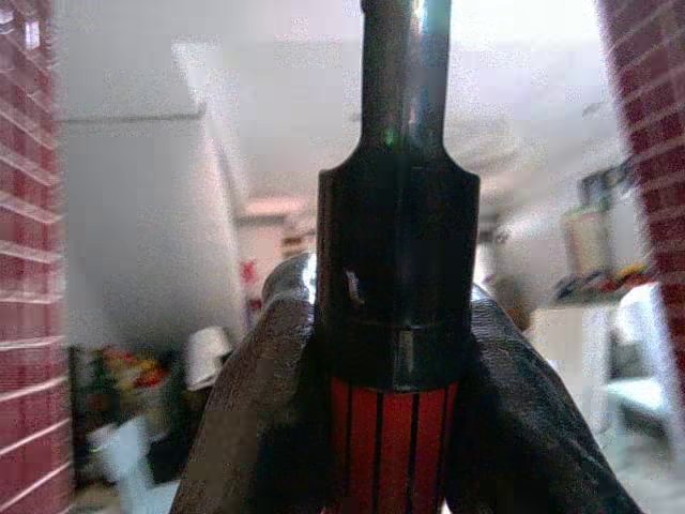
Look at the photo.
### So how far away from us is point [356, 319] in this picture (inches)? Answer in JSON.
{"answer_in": 2}

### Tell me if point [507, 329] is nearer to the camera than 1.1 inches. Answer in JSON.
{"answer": false}

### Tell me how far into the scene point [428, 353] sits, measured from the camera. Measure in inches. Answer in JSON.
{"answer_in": 2}

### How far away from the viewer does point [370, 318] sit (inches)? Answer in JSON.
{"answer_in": 2}

